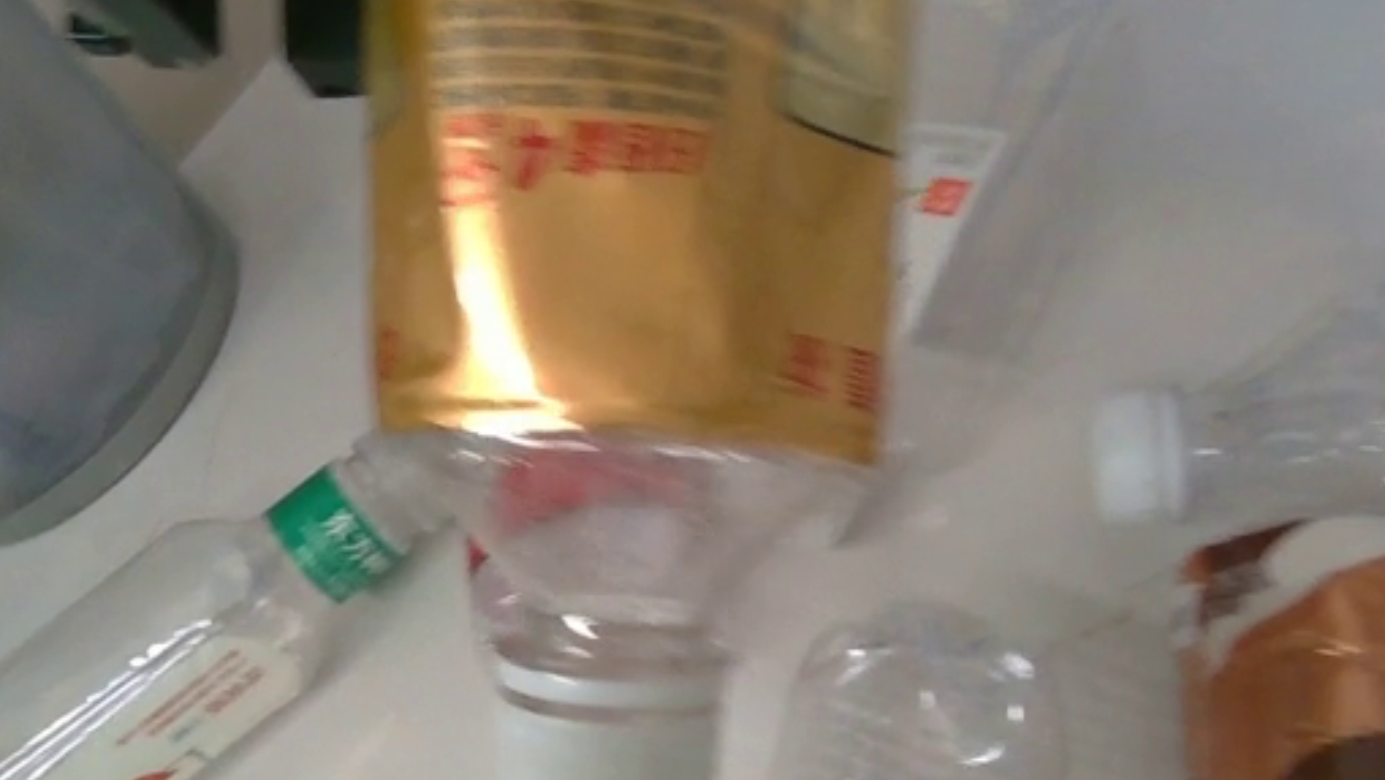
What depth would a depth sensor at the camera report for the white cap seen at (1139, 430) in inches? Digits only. 9.7
